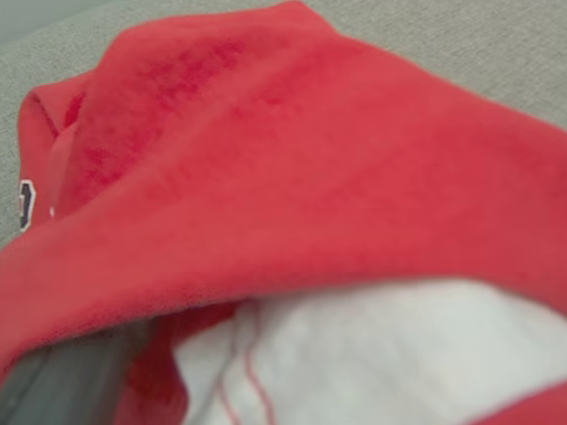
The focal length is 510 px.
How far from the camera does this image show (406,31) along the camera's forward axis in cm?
24.3

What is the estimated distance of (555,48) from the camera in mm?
230

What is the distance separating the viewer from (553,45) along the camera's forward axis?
0.758 ft

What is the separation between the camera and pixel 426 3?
25.9 centimetres

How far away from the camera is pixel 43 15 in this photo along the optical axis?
0.557 meters
